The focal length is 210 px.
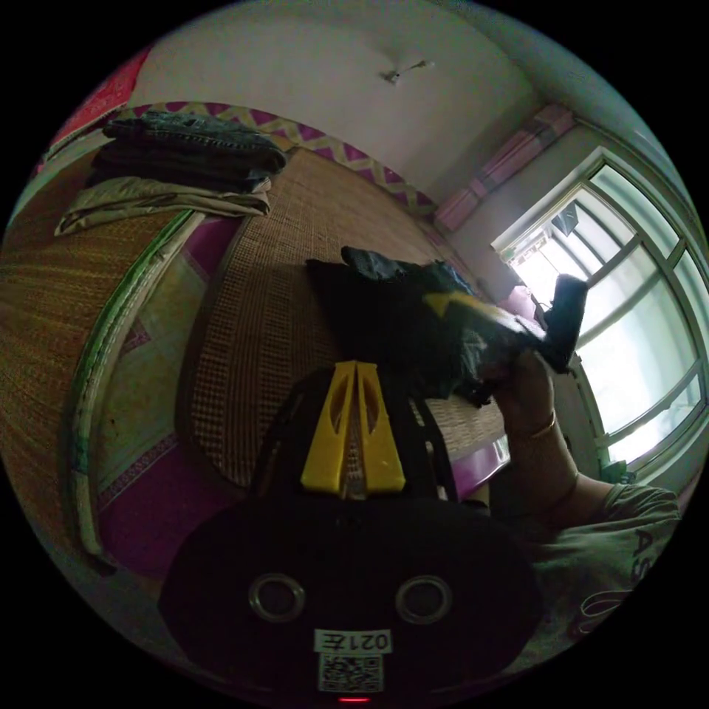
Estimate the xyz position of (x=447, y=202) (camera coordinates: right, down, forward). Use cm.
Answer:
(88.4, -157.8, 163.4)

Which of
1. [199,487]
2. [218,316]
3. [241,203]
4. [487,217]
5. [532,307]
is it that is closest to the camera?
[199,487]

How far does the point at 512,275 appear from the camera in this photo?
53.32 inches

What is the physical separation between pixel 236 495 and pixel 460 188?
2.69 meters

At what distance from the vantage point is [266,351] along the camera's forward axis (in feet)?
0.79

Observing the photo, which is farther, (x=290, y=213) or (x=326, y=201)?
(x=326, y=201)

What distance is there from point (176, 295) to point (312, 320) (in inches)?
7.86

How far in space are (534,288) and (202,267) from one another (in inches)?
83.70

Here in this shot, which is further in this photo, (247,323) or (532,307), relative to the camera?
(532,307)

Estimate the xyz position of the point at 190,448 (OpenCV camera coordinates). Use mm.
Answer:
(-152, 80, 141)

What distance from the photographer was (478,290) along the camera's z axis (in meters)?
1.37

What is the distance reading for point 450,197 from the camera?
1607 millimetres

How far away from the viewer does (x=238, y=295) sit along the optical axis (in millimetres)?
251

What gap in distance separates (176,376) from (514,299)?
1459 mm

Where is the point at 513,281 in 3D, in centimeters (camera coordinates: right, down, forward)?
(125.3, -63.4, 134.9)

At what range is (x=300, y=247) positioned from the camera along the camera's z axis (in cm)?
38.0

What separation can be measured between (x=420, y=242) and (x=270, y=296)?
1050mm

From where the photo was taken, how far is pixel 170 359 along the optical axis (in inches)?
6.73

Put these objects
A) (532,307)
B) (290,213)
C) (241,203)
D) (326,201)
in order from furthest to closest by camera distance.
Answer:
(532,307) > (326,201) > (290,213) > (241,203)

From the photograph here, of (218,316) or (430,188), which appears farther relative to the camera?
(430,188)

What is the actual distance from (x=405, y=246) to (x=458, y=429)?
2.448 ft

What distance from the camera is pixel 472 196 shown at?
1463mm

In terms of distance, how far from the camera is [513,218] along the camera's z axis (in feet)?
4.21
